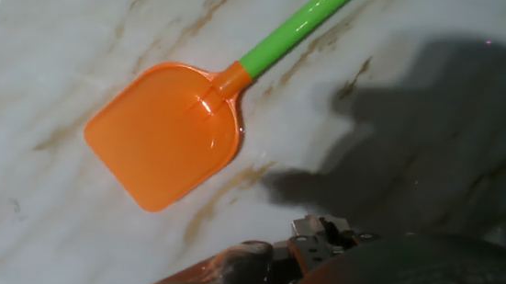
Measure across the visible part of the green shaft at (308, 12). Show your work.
True size ≈ 1.9 cm
Edges: (303, 6), (318, 24)
Size in pixels = √((318 - 303)² + (24 - 6)²) = 23 px
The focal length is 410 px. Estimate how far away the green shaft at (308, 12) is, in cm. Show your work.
Distance = focal length · true size / size in pixels = 410 · 1.9 / 23 = 33.9 cm
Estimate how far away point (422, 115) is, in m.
0.367
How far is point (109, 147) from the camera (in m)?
0.345
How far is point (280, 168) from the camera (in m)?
0.368
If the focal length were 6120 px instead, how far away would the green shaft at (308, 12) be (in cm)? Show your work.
Distance = focal length · true size / size in pixels = 6120 · 1.9 / 23 = 505.6 cm
